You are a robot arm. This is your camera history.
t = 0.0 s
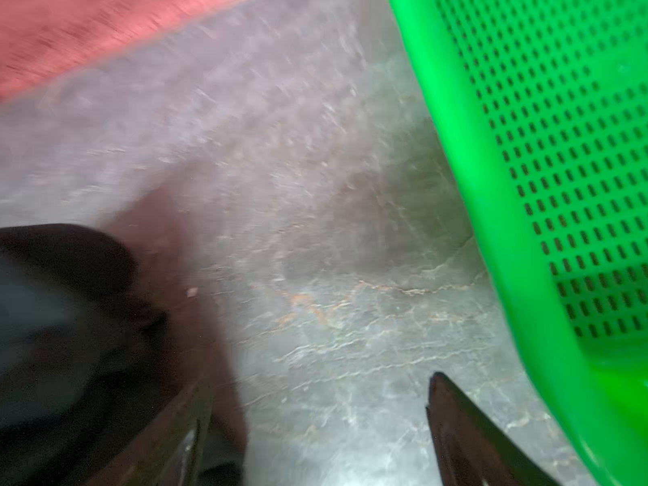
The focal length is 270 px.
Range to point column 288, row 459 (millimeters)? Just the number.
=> 187
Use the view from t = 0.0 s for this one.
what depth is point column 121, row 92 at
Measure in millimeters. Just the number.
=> 298
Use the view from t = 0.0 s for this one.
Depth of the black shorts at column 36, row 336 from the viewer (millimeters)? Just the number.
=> 128
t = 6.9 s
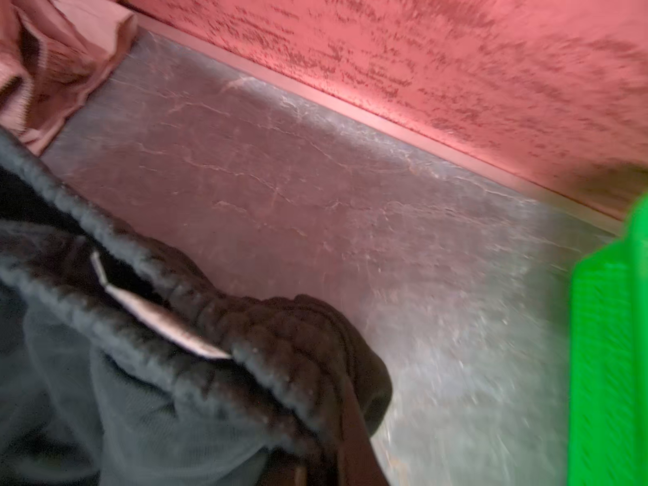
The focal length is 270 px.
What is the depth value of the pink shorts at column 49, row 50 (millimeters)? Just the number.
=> 283
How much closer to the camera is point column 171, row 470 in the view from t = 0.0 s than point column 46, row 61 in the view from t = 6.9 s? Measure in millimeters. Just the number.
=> 208
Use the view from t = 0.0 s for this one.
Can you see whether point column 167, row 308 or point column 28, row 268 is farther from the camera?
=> point column 167, row 308
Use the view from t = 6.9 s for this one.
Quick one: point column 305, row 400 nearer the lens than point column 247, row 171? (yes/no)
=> Yes.
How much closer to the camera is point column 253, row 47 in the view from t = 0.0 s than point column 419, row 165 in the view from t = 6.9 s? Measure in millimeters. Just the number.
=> 71
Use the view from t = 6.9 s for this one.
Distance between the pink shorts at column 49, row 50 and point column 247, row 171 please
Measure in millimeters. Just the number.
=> 246
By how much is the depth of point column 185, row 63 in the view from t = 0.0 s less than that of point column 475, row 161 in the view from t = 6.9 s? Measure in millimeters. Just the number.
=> 57
